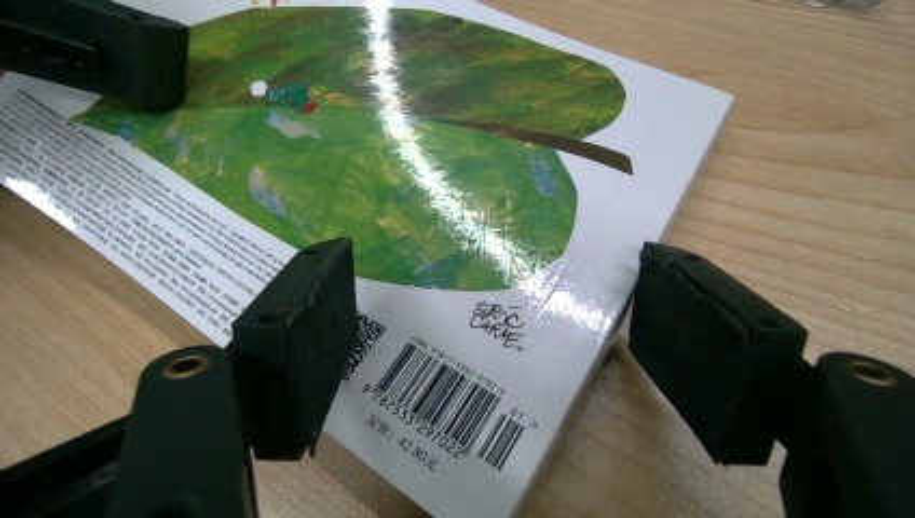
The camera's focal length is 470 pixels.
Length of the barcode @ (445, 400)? 0.8 inches
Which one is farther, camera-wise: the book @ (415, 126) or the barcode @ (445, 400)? the book
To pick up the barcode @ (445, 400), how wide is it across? 0.4 inches
